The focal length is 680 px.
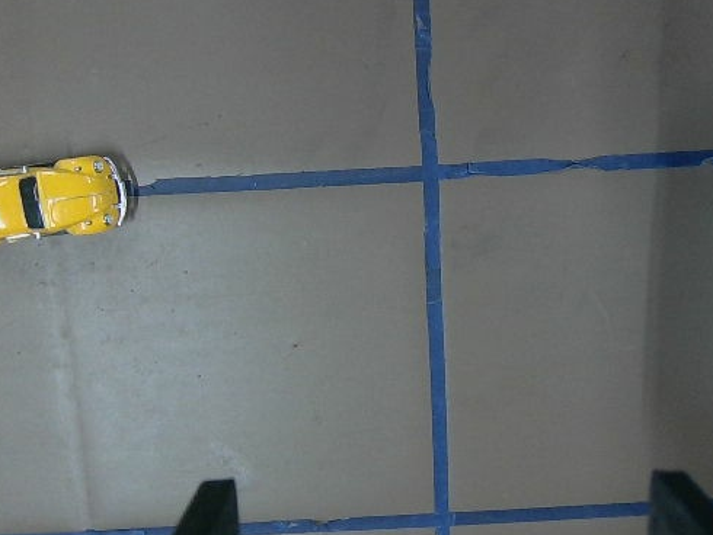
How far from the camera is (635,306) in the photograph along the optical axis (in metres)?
0.44

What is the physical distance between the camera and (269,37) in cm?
41.7

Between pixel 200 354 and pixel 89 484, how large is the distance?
0.12 meters

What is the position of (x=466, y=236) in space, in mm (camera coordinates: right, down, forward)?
(71, -20, 436)

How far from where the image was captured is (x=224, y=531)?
0.453 feet

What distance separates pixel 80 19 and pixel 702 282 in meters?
0.43

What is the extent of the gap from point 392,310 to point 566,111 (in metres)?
0.17

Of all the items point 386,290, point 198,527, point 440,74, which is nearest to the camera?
point 198,527

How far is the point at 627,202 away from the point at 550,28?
0.12 m

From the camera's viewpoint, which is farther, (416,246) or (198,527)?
(416,246)

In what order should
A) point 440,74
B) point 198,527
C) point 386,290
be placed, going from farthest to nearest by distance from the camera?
point 386,290 → point 440,74 → point 198,527

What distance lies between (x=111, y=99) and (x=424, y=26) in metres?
0.20

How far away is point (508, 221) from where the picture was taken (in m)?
0.43

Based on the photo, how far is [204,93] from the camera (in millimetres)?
426

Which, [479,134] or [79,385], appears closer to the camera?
[479,134]

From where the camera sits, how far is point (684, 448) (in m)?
0.46

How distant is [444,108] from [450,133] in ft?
0.05

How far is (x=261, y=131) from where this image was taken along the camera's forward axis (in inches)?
16.87

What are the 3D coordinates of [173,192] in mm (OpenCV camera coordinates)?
(-117, -48, 439)

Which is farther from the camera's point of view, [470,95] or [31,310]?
[31,310]

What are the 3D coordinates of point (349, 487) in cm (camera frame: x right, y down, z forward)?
(-0.4, 15.2, 47.1)

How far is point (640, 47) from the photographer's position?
0.41m

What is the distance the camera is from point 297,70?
42.0cm
